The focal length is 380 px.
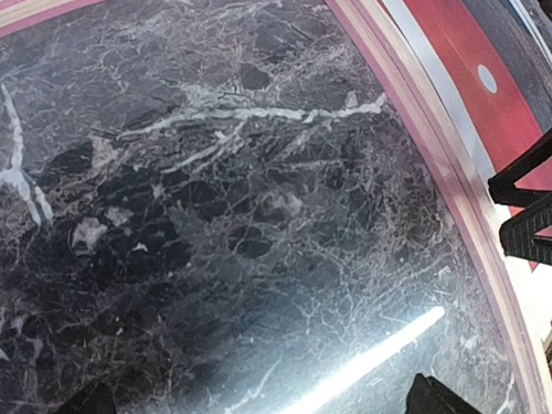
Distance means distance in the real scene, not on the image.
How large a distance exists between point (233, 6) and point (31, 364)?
0.20 meters

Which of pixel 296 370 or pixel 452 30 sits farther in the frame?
pixel 452 30

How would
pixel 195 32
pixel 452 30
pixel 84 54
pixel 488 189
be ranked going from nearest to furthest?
1. pixel 84 54
2. pixel 195 32
3. pixel 488 189
4. pixel 452 30

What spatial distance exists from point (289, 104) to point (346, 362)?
0.13m

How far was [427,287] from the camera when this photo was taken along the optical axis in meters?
0.20

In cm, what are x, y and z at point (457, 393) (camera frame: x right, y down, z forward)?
(11.4, 11.5, 19.8)

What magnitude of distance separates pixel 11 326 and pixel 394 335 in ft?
0.60

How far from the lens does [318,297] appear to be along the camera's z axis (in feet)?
0.57

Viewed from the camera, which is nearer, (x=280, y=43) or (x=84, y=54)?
(x=84, y=54)

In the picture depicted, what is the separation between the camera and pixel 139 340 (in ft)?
0.46

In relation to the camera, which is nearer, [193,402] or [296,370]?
[193,402]

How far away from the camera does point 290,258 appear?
0.17m

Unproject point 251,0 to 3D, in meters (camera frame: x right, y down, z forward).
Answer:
(-0.013, -0.120, 0.198)

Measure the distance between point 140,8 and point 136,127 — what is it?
0.231 ft

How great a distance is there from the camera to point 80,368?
127 millimetres

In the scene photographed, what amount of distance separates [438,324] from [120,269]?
174mm

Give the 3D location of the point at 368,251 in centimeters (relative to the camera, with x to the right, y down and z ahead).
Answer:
(4.8, 2.3, 19.1)

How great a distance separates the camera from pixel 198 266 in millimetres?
155

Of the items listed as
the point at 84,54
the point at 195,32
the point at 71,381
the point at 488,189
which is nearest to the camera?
the point at 71,381

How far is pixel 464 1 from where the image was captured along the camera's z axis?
29.8 centimetres

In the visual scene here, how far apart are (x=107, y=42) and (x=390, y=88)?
0.548 feet

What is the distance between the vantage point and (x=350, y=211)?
0.629ft

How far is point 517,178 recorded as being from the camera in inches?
7.77
